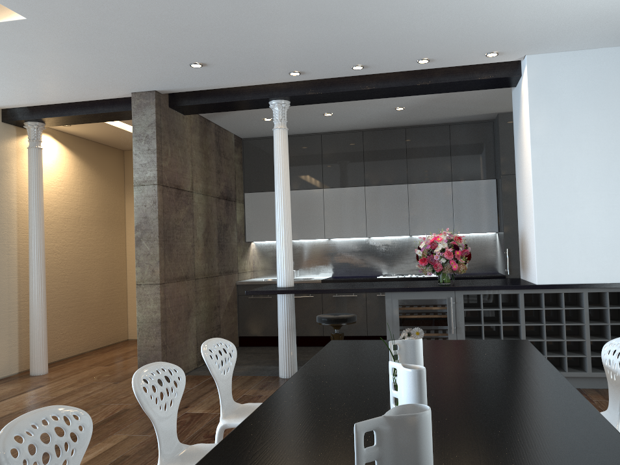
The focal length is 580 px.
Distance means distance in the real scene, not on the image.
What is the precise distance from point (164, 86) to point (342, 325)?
9.65 feet

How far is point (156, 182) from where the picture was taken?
19.3ft

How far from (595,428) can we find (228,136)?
679 cm

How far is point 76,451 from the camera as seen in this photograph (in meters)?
1.89

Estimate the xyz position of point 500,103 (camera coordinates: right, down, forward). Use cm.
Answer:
(229, -155, 690)

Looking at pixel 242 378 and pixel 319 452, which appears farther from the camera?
pixel 242 378

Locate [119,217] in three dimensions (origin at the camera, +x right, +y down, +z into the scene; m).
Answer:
(-2.96, -0.24, 8.98)

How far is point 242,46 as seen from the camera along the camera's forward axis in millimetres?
4714

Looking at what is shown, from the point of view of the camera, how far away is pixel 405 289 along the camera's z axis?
5324mm

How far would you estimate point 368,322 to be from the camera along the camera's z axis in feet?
25.1

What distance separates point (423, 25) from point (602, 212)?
2272 mm

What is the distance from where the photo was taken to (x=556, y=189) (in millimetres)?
5068

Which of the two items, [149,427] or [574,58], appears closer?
[149,427]

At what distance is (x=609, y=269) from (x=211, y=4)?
12.8 feet

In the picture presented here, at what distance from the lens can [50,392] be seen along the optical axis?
18.7 feet

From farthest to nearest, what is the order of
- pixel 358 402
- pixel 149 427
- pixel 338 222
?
pixel 338 222 > pixel 149 427 > pixel 358 402

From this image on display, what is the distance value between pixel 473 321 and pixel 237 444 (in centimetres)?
413

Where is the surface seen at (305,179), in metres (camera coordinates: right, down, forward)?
(-0.06, -0.76, 8.30)

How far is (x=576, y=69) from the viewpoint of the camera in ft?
16.6

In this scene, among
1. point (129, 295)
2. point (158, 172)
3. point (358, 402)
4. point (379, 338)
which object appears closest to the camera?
point (358, 402)

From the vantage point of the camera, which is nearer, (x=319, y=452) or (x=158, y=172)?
(x=319, y=452)

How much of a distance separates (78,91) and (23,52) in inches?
45.4

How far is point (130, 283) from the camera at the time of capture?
912 centimetres
